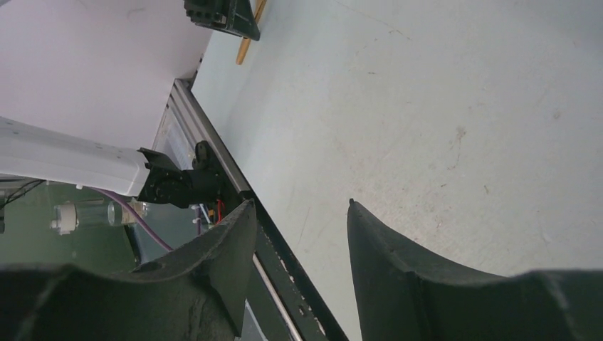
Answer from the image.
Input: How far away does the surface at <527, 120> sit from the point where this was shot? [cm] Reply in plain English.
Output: The distance from the camera to the surface at <527, 120> is 24.8 centimeters.
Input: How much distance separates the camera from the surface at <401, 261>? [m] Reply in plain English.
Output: The distance from the camera to the surface at <401, 261> is 0.078 meters.
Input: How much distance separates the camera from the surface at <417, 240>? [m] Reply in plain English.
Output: In camera coordinates, the surface at <417, 240> has a depth of 0.314 meters.
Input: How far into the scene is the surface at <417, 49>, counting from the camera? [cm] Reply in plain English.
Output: In camera coordinates, the surface at <417, 49> has a depth of 31.4 centimeters.
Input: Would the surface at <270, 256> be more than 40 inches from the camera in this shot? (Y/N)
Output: N
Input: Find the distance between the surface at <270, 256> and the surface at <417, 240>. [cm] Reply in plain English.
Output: Between the surface at <270, 256> and the surface at <417, 240>, the distance is 24.4 centimeters.
